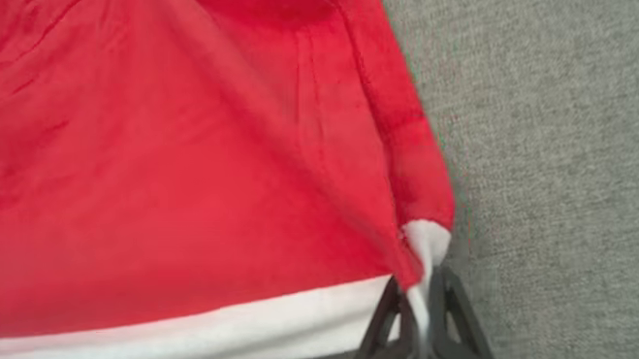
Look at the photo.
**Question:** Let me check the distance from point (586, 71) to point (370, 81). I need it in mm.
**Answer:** The distance is about 58mm.

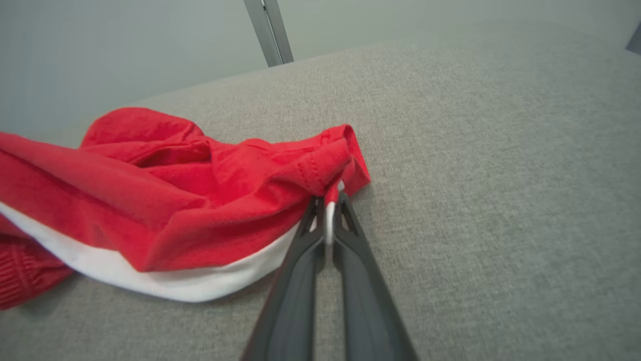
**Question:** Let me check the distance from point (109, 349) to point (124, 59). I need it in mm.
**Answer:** The distance is about 745mm.

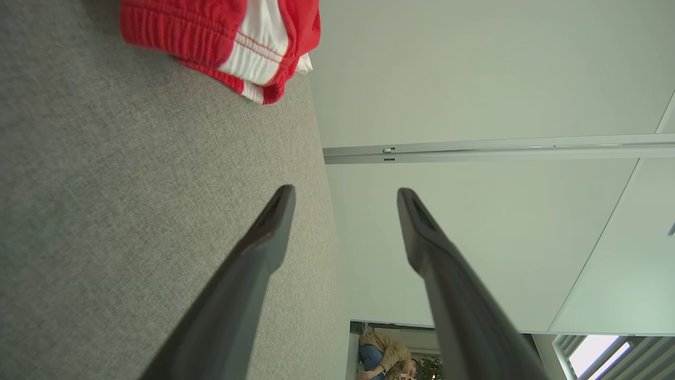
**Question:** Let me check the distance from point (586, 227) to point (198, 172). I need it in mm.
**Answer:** The distance is about 1076mm.

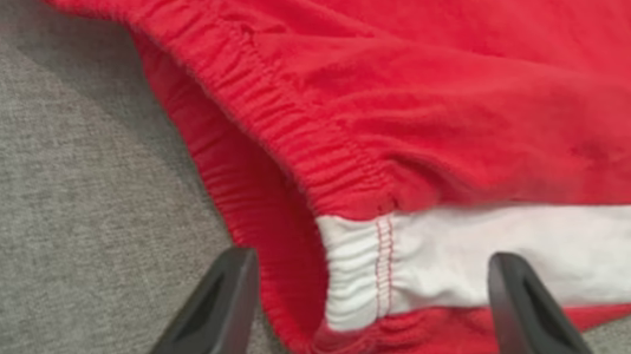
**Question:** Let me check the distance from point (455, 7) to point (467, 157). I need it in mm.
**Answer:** The distance is about 81mm.

